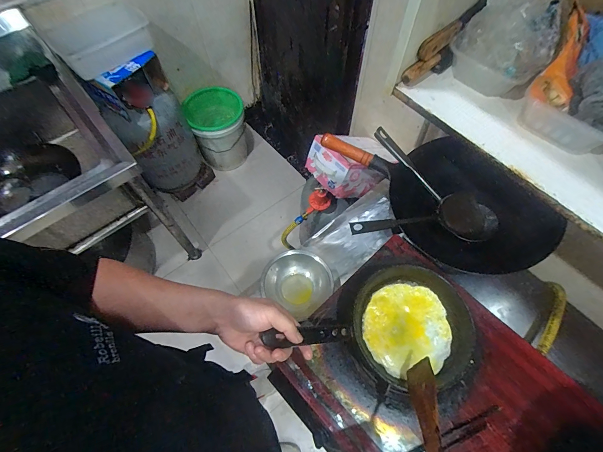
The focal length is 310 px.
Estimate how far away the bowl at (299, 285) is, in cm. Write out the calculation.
Opposite edges: (270, 261), (324, 302)
Actual size ≈ 15.5 cm
Size in the image = √((324 - 270)² + (302 - 261)²) = 68 px
Depth = focal length · actual size / size in the image = 310 · 15.5 / 68 = 70.7 cm
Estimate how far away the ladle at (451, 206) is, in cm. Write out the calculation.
Opposite edges: (374, 132), (494, 232)
Actual size ≈ 38.2 cm
Size in the image = √((494 - 374)² + (232 - 132)²) = 156 px
Depth = focal length · actual size / size in the image = 310 · 38.2 / 156 = 75.9 cm
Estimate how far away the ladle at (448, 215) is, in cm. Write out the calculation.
Opposite edges: (351, 222), (495, 231)
Actual size ≈ 33.3 cm
Size in the image = √((495 - 351)² + (231 - 222)²) = 144 px
Depth = focal length · actual size / size in the image = 310 · 33.3 / 144 = 71.7 cm
